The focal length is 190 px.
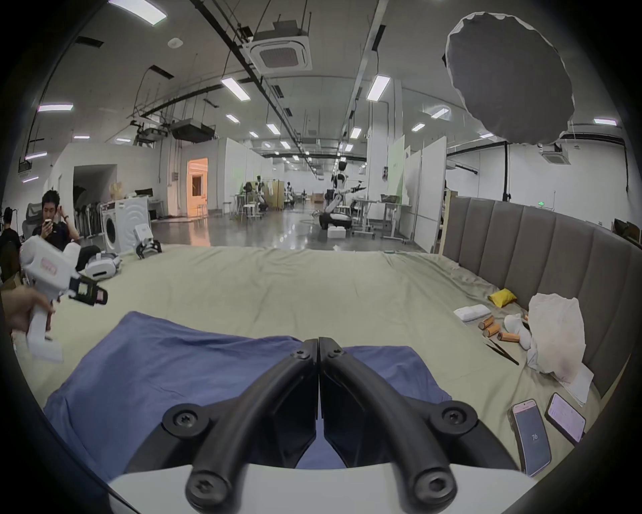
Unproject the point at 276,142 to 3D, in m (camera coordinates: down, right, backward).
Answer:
(-4.551, -1.796, -6.509)

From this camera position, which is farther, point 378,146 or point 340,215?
point 378,146

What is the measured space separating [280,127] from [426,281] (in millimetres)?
7819

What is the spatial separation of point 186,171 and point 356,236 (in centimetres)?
680.0

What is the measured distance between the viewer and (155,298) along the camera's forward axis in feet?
1.331

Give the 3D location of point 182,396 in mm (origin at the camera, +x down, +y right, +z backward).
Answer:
(209, -210, -183)

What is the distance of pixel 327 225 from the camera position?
13.010 ft

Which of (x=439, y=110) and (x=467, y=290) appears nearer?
(x=467, y=290)

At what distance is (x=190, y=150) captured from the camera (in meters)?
5.439

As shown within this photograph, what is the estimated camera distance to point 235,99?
4619mm

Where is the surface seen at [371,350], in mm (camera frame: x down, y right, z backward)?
(170, 92, -316)

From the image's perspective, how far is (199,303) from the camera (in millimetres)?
428

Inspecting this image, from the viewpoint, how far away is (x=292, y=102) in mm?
5594

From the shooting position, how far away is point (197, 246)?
2.993ft

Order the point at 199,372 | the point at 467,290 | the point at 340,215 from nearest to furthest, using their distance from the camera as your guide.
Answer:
the point at 199,372
the point at 467,290
the point at 340,215

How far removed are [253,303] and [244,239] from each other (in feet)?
10.200

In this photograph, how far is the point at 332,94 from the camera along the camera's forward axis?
16.428 ft

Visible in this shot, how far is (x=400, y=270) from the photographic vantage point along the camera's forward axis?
0.722 m

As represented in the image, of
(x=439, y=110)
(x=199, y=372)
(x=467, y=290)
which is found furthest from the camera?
(x=439, y=110)

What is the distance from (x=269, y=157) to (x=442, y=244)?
7.381m

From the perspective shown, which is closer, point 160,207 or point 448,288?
point 448,288

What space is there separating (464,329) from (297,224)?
465.2 cm

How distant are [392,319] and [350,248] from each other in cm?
245.6
